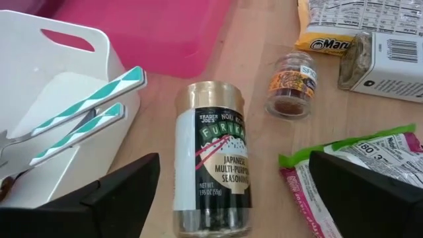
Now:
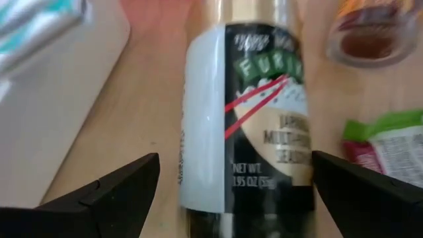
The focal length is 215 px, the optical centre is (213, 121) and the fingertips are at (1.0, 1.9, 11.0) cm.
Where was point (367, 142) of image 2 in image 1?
[294, 167]
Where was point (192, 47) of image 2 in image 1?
[178, 119]
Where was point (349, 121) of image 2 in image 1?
[280, 155]
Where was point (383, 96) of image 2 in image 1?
[306, 136]
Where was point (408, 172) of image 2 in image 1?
[311, 187]
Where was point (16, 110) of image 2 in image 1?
[79, 161]
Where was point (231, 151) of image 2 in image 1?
[198, 176]
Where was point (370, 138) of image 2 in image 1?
[295, 165]
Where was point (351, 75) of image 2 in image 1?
[285, 123]
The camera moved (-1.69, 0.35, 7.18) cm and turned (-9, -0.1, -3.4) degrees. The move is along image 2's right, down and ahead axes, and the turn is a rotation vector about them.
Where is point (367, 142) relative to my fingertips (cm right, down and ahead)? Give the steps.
Same point in image 1: (294, 167)
Lens distortion: small
Corrected for the turn = (294, 167) rotated by (9, 0.1, 3.4) degrees = (291, 137)
Disparity in x = 291 - 367 = -76 px
Pixels from centre = 291 - 213 = 78 px
Depth = (focal length * move right - pixels from centre * move ahead) / disparity = (215 * (-1.69) - 78 * 7.18) / (-76) = (-363.35 - 560.04) / (-76) = -923.39 / (-76) = 12.1 cm
Right of the camera = (x - centre x) * depth / focal length = (367 - 213) * 12.1 / 215 = 8.7 cm
Down from the camera = (y - centre y) * depth / focal length = (142 - 121) * 12.1 / 215 = 1.2 cm
From the fingertips = (right, down, depth) - fingertips = (8.7, 1.2, 12.1) - (1.0, 1.9, 11.0) = (7.7, -0.7, 1.1) cm
Between the fingers? no
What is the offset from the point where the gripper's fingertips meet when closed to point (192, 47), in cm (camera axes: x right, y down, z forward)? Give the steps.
Same point in image 1: (178, 119)
Lens distortion: small
Corrected for the turn = (178, 119) rotated by (9, 0.1, 3.4) degrees = (179, 83)
Disparity in y = 83 - 47 = 36 px
Pixels from centre = 83 - 121 = -38 px
Depth = (focal length * move down - pixels from centre * move ahead) / disparity = (215 * 0.35 - (-38) * 7.18) / 36 = (75.25 - (-272.84)) / 36 = 348.09 / 36 = 9.7 cm
Right of the camera = (x - centre x) * depth / focal length = (192 - 213) * 9.7 / 215 = -0.9 cm
Down from the camera = (y - centre y) * depth / focal length = (47 - 121) * 9.7 / 215 = -3.3 cm
From the fingertips = (right, down, depth) - fingertips = (-0.9, -3.3, 9.7) - (1.0, 1.9, 11.0) = (-1.9, -5.2, -1.3) cm
Between the fingers? no
